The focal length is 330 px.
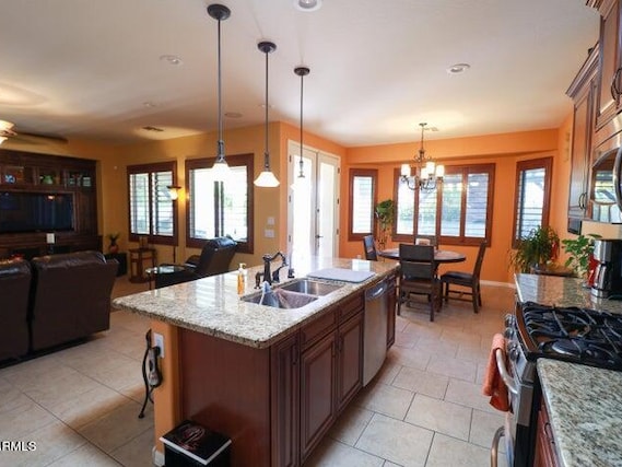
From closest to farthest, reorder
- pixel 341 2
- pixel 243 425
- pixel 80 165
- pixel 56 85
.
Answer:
pixel 243 425 → pixel 341 2 → pixel 56 85 → pixel 80 165

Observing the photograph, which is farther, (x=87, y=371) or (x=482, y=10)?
(x=87, y=371)

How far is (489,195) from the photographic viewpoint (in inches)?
238

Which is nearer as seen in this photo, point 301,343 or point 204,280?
point 301,343

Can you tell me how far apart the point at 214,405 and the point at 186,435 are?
7.4 inches

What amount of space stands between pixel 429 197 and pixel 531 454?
5.72m

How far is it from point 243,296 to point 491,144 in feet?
16.4

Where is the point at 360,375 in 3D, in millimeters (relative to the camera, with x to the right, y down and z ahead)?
(367, 1066, 2486)

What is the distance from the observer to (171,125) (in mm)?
5031

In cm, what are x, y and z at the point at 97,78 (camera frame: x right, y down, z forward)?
(-212, -154, 325)

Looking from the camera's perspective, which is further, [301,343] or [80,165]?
[80,165]

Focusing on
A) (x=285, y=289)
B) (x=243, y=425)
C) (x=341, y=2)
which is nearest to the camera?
(x=243, y=425)

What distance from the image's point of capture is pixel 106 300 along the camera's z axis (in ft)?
11.6

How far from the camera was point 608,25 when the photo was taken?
5.66 feet

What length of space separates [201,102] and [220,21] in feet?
6.07

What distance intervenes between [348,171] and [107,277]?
4.88 meters

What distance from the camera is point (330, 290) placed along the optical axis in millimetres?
2463

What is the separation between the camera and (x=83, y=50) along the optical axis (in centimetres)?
268

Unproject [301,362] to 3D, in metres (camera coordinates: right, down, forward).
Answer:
(-0.05, 0.67, 1.71)

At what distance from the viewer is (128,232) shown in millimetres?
6864

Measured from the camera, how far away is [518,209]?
226 inches

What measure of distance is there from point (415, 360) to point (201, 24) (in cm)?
335

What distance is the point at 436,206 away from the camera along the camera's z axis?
6488 millimetres
